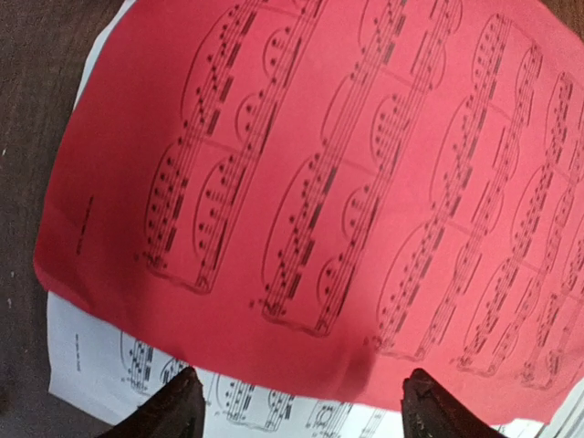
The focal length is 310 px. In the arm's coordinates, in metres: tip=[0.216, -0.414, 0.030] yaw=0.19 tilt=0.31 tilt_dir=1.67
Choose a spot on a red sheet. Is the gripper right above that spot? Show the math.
Red sheet: at (319, 198)
Spot straight below the gripper: (301, 357)
Error right in the picture ≈ 0.006 m
Error up in the picture ≈ 0.061 m
Picture right, in the arm's axes = (cos(yaw), sin(yaw)) = (cos(0.19), sin(0.19)) = (0.982, 0.189)
Picture up, in the arm's axes = (-sin(yaw), cos(yaw)) = (-0.189, 0.982)
Move = error right × picture right + error up × picture up = 0.006 × (0.982, 0.189) + 0.061 × (-0.189, 0.982) = (-0.006, 0.061) m
New position = tip + move = (0.216, -0.414) + (-0.006, 0.061) = (0.210, -0.353) m
Distance to move = √((-0.006)² + 0.061²) = 0.061 m
Lined up (within 0.02 m)? 0.061 ≥ 0.02, so no
